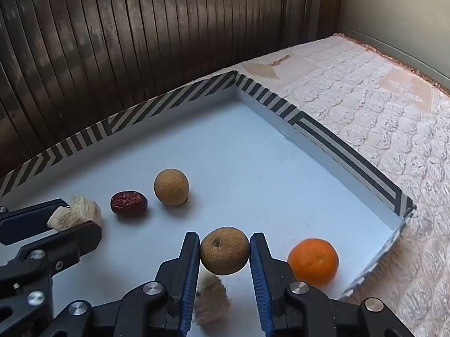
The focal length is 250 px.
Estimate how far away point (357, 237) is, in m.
0.163
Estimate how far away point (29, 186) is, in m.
0.190
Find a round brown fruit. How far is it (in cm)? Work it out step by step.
Location: (224, 249)
Opposite edges: (223, 227), (226, 275)
Span in pixels = sqrt((226 - 223)**2 + (275 - 227)**2) = 48 px
Physical span ~ 2.3 cm
Depth = focal length * physical span / span in pixels = 250 * 2.3 / 48 = 12.0 cm
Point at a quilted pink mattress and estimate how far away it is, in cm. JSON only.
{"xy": [399, 118], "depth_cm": 26.3}
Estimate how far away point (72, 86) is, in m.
0.303
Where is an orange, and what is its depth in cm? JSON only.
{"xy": [313, 261], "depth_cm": 12.9}
